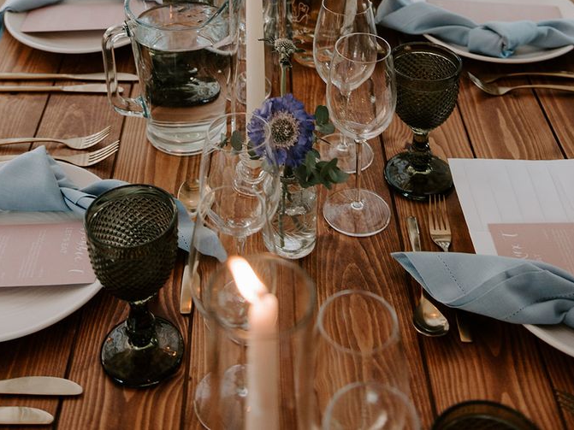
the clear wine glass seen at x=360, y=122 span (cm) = 21
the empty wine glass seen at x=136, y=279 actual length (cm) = 19
